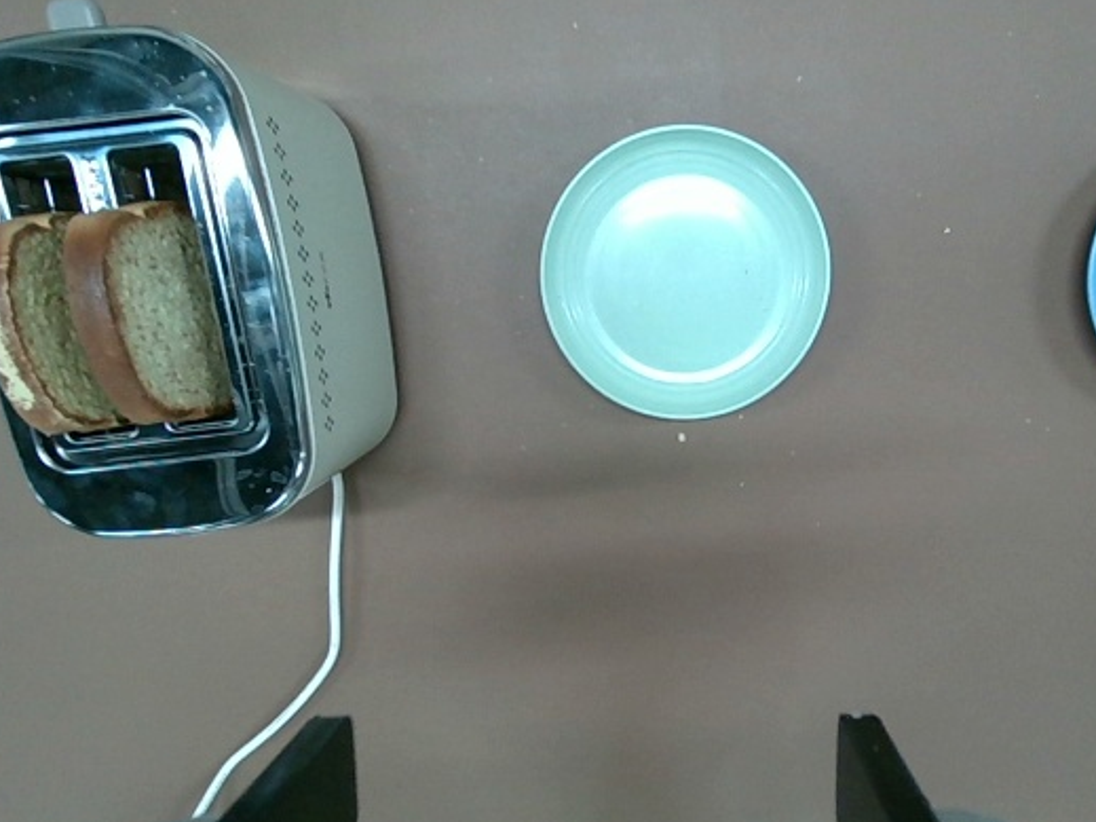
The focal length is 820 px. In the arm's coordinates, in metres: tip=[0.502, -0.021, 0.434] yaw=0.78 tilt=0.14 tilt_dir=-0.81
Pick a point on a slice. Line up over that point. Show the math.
Slice: at (17, 286)
Where the gripper would land: (637, 376)
Offset right in the picture ≈ -0.276 m
Offset up in the picture ≈ 0.082 m
Picture right, in the arm's axes = (cos(yaw), sin(yaw)) = (cos(0.78), sin(0.78)) = (0.711, 0.703)
Picture up, in the arm's axes = (-sin(yaw), cos(yaw)) = (-0.703, 0.711)
Move = offset right · picture right + offset up · picture up = -0.276 · (0.711, 0.703) + 0.082 · (-0.703, 0.711) = (-0.254, -0.136) m
New position = tip + move = (0.502, -0.021) + (-0.254, -0.136) = (0.248, -0.157) m
Distance to move = √((-0.254)² + (-0.136)²) = 0.288 m
Lined up before the move (within 0.02 m)? 0.288 ≥ 0.02, so no
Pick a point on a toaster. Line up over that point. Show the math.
Toaster: at (91, 117)
Where the gripper would land: (637, 376)
Offset right in the picture ≈ -0.250 m
Offset up in the picture ≈ 0.158 m
Picture right, in the arm's axes = (cos(yaw), sin(yaw)) = (cos(0.78), sin(0.78)) = (0.711, 0.703)
Picture up, in the arm's axes = (-sin(yaw), cos(yaw)) = (-0.703, 0.711)
Move = offset right · picture right + offset up · picture up = -0.250 · (0.711, 0.703) + 0.158 · (-0.703, 0.711) = (-0.289, -0.063) m
New position = tip + move = (0.502, -0.021) + (-0.289, -0.063) = (0.213, -0.084) m
Distance to move = √((-0.289)² + (-0.063)²) = 0.296 m
Lined up before the move (within 0.02 m)? 0.296 ≥ 0.02, so no
